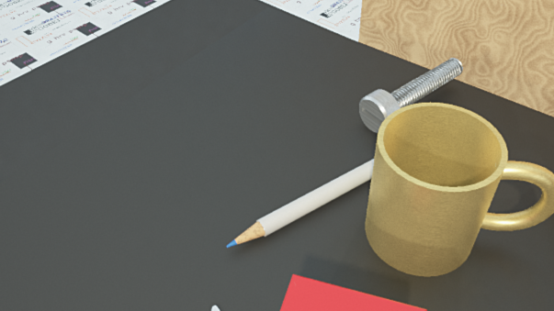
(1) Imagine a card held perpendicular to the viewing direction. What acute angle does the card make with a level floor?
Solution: 44 deg.
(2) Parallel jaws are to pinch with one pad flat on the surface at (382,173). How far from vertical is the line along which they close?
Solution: 90 deg.
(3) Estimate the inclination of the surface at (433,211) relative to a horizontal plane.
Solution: 90 deg.
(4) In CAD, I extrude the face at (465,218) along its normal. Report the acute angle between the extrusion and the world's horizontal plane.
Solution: 0 deg.
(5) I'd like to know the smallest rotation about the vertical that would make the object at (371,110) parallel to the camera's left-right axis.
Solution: 38 deg.
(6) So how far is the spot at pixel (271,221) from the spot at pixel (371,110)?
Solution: 11.7 centimeters.
